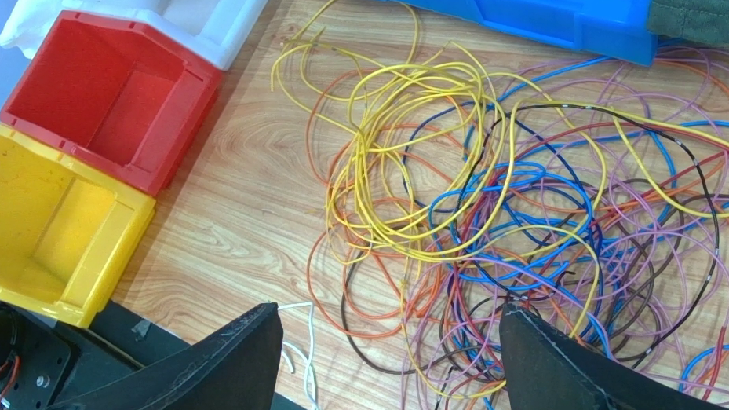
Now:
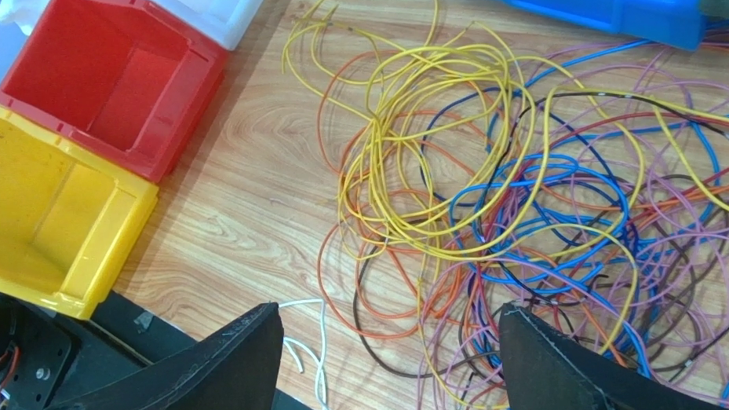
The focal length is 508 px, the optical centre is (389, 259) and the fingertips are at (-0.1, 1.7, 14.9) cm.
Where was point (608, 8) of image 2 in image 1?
[570, 28]
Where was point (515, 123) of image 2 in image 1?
[487, 134]
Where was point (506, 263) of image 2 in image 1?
[482, 263]
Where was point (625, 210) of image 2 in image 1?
[590, 212]
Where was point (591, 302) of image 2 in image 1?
[559, 297]
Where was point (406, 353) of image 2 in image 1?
[390, 351]
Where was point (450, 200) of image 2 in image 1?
[429, 206]
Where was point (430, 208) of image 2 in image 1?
[411, 214]
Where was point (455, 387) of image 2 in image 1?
[436, 381]
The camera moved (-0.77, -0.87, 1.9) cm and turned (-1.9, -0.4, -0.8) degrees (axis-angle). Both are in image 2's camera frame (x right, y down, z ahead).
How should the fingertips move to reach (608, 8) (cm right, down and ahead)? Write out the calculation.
Same point in image 1: (570, 28)
Lens distortion: small
With the camera's turn undone = (570, 28) rotated by (1.9, 0.4, 0.8) degrees = (580, 9)
Disparity in x = 580 - 608 = -28 px
Pixels from centre = 580 - 389 = 191 px
Depth = (focal length × move right - pixels from centre × move ahead) / disparity = (508 × (-0.77) - 191 × 1.9) / (-28) = (-391.16 - 362.9) / (-28) = -754.06 / (-28) = 26.9 cm
Right of the camera ≈ 11.7 cm
Down from the camera ≈ -13.5 cm
Offset = (right, down, depth) - fingertips = (11.7, -13.5, 26.9) - (-0.1, 1.7, 14.9) = (11.8, -15.2, 12.0) cm
Would the fingertips close on that exact spot? no
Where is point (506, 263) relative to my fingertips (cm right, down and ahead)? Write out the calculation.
Same point in image 1: (482, 263)
Lens distortion: small
With the camera's turn undone = (482, 263) rotated by (1.9, 0.4, 0.8) degrees = (486, 247)
Disparity in x = 486 - 506 = -20 px
Pixels from centre = 486 - 389 = 97 px
Depth = (focal length × move right - pixels from centre × move ahead) / disparity = (508 × (-0.77) - 97 × 1.9) / (-20) = (-391.16 - 184.3) / (-20) = -575.46 / (-20) = 28.8 cm
Right of the camera = (x - centre x) × depth / focal length = (506 - 389) × 28.8 / 508 = 6.6 cm
Down from the camera = (y - centre y) × depth / focal length = (263 - 259) × 28.8 / 508 = 0.2 cm
Offset = (right, down, depth) - fingertips = (6.6, 0.2, 28.8) - (-0.1, 1.7, 14.9) = (6.7, -1.5, 13.9) cm
Would the fingertips close on that exact spot? no
